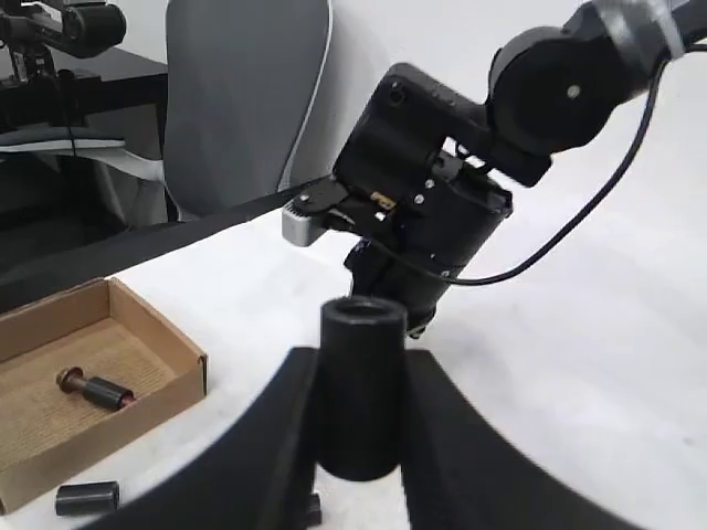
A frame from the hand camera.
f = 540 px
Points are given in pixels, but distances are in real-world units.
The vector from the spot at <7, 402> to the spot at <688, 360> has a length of 57 centimeters.
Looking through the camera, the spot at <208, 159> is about 114 centimeters away.
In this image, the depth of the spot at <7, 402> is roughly 41 centimeters.
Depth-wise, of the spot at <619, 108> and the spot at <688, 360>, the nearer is the spot at <688, 360>.
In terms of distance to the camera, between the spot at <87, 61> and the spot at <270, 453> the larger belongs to the spot at <87, 61>.
